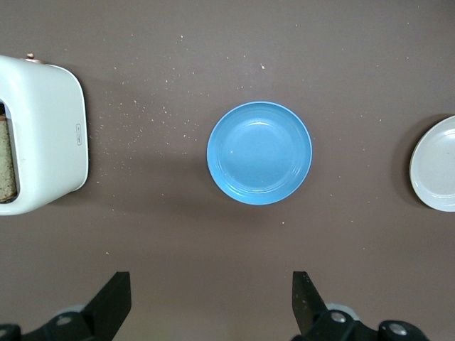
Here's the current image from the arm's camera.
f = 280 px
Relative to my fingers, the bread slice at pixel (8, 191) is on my left.
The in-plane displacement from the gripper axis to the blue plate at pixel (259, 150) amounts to 7 cm to the right and 7 cm up.
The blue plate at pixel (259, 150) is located 39 cm from the end effector's fingertips.
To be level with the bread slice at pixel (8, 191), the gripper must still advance 21 cm.
